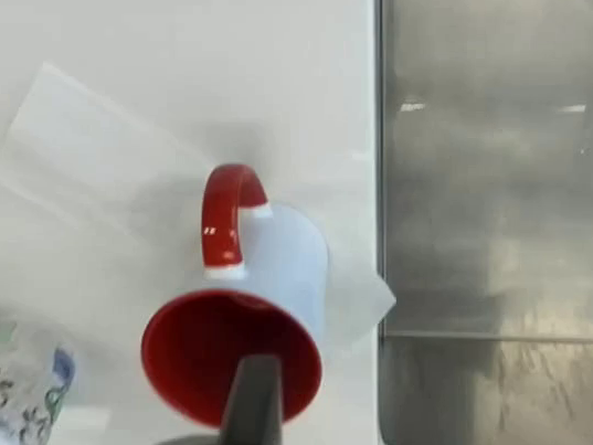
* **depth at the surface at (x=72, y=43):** 43.4 cm
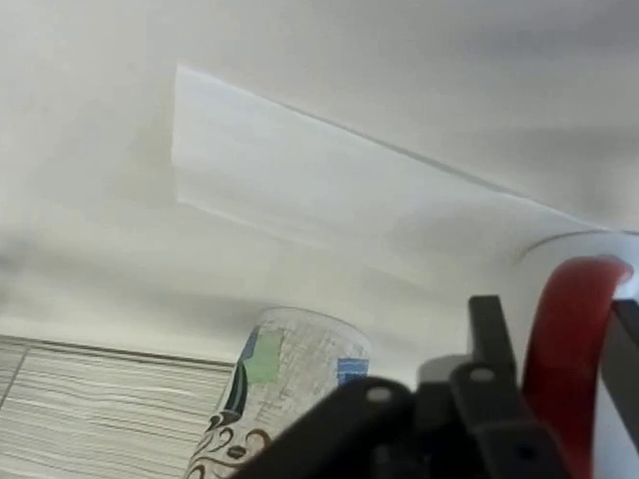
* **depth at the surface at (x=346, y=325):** 34.7 cm
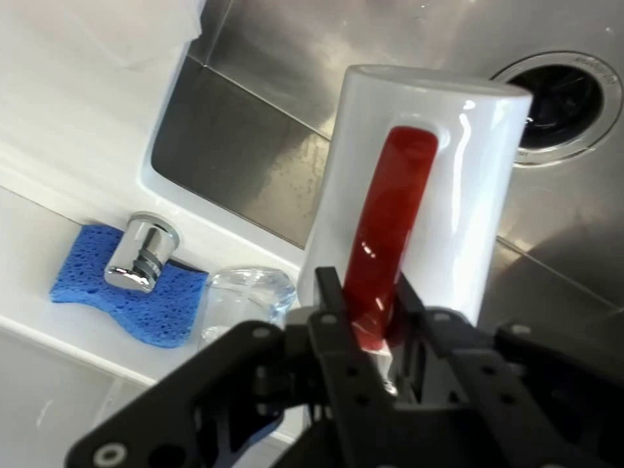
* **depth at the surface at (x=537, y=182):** 49.7 cm
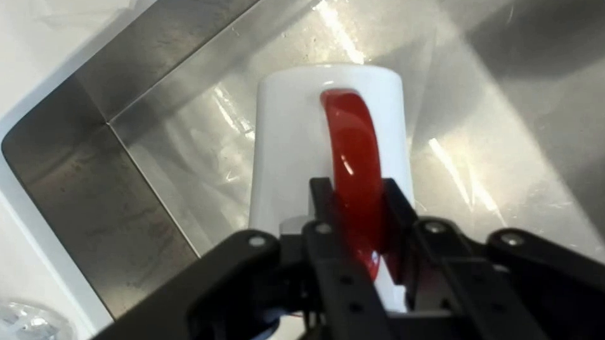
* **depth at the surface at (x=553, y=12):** 37.1 cm
